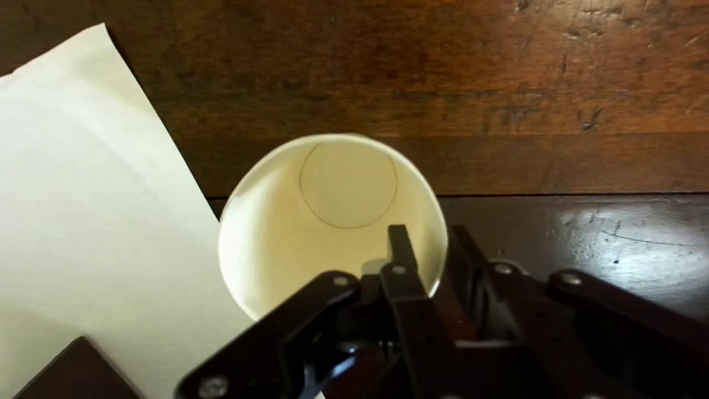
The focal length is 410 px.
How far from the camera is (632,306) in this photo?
0.352 feet

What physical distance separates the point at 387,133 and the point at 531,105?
0.084 metres

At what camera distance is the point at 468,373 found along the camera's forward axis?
0.251 feet

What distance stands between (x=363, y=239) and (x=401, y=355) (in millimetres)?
163

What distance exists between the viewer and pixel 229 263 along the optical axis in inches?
6.46

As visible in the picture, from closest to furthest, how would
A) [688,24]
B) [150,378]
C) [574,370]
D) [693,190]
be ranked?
[574,370]
[688,24]
[693,190]
[150,378]

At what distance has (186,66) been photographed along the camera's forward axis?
0.238 m

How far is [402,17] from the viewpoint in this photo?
0.222m

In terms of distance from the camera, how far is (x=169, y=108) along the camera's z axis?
247 millimetres

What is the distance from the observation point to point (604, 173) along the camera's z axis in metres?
0.248

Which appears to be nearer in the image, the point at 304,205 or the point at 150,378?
the point at 304,205

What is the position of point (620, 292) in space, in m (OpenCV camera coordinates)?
(0.074, 0.025, 0.114)

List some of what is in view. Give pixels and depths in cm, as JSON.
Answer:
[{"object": "cup", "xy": [299, 239], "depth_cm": 22.9}]

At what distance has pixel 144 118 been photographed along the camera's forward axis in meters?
0.250

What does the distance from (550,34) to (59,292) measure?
14.66 inches

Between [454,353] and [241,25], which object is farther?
[241,25]

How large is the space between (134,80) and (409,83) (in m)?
0.163

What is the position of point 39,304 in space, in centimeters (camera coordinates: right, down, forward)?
(-24.0, 7.8, 30.8)
